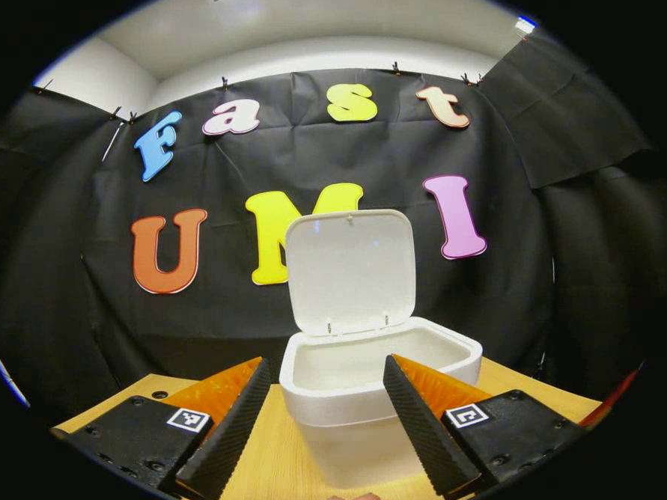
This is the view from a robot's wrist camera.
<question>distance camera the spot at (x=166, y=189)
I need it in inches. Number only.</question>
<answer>24.4</answer>
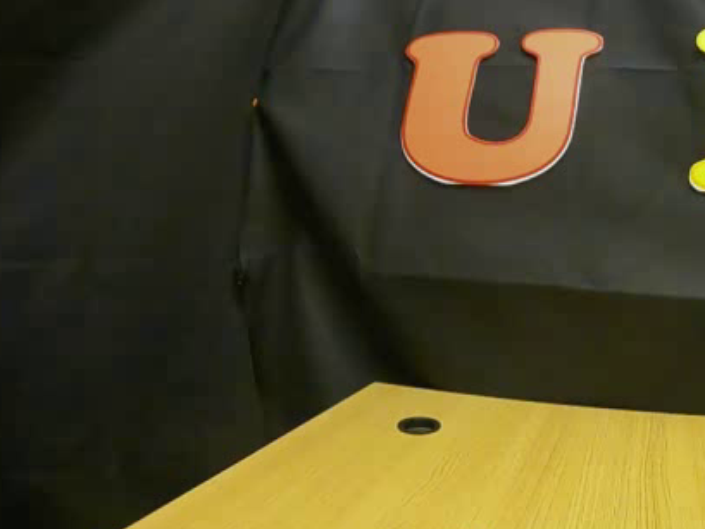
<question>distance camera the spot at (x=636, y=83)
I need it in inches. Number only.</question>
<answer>25.3</answer>
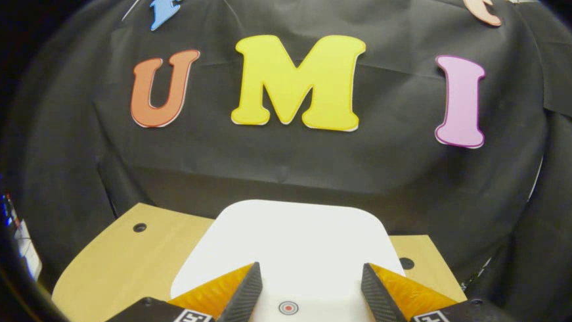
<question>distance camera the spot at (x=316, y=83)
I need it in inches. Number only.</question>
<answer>20.0</answer>
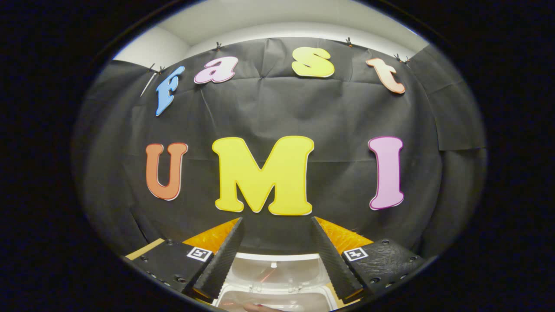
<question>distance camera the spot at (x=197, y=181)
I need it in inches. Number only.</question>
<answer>18.4</answer>
